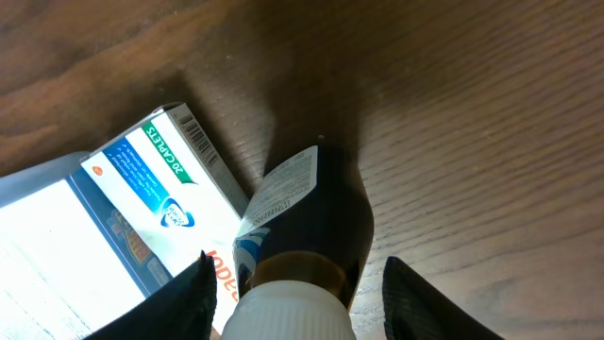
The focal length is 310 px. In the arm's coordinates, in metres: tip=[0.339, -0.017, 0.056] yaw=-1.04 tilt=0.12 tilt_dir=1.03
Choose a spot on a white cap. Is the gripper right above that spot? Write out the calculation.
White cap: pixel (288, 310)
Where the gripper would land: (307, 193)
Error right in the image ≈ -0.001 m
Error up in the image ≈ 0.017 m, after correcting for the viewing angle (in raw pixels, the point is below the landing spot)
Image right, in the arm's axes = (cos(yaw), sin(yaw)) = (cos(-1.04), sin(-1.04)) = (0.506, -0.862)
Image up, in the arm's axes = (-sin(yaw), cos(yaw)) = (0.862, 0.506)
Move = error right × image right + error up × image up = -0.001 × (0.506, -0.862) + 0.017 × (0.862, 0.506) = (0.014, 0.009) m
New position = tip + move = (0.339, -0.017) + (0.014, 0.009) = (0.353, -0.008) m
Distance to move = √(0.014² + 0.009²) = 0.017 m
Lined up (within 0.02 m)? 0.017 < 0.02, so yes
